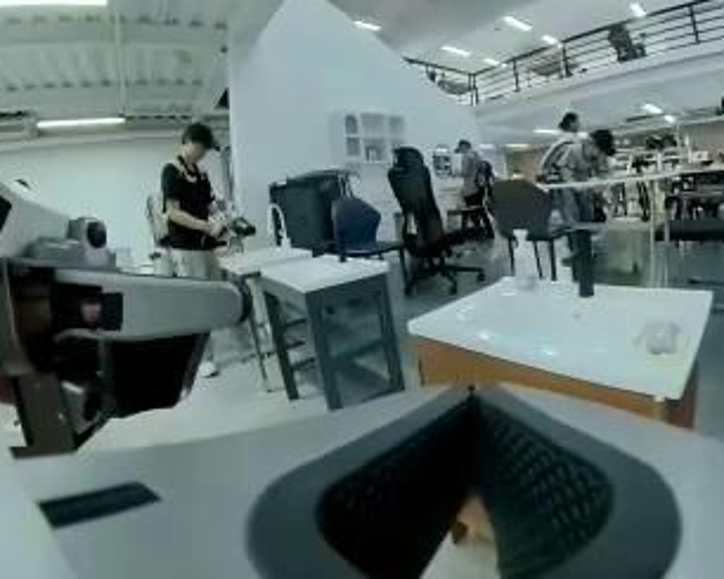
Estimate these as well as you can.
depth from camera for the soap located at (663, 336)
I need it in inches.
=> That's 17.4 in.
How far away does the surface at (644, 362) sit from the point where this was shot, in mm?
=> Maybe 449 mm.
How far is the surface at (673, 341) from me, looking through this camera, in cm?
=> That's 43.1 cm.
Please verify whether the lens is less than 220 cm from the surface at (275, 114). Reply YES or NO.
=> NO
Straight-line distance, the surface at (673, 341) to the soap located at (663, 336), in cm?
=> Somewhere around 1.7 cm.
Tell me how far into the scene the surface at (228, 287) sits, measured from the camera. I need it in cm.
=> Approximately 20.9 cm.
